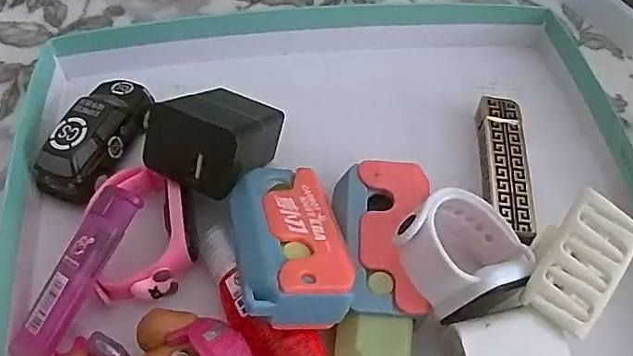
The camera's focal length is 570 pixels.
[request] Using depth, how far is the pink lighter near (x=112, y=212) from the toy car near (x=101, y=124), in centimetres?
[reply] 5 cm
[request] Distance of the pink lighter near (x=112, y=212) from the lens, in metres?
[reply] 0.22 m
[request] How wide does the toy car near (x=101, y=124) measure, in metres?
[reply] 0.03 m
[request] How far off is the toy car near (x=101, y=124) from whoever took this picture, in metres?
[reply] 0.25 m
